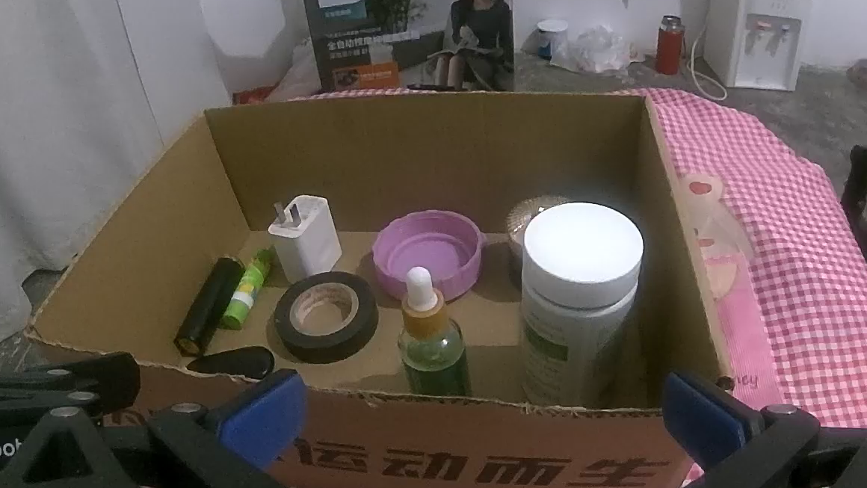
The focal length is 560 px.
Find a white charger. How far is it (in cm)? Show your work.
Location: (305, 232)
Edge pixels: (292, 200), (317, 273)
Span in pixels = sqrt((317 - 292)^2 + (273 - 200)^2) = 77 px
Actual span ≈ 5.1 cm
Depth = focal length * actual span / span in pixels = 560 * 5.1 / 77 = 37.1 cm
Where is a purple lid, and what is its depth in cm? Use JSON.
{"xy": [442, 242], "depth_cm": 38.2}
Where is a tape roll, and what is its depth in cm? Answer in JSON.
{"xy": [326, 317], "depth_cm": 34.2}
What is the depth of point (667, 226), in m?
0.256
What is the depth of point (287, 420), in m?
0.107
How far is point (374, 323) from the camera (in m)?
0.336
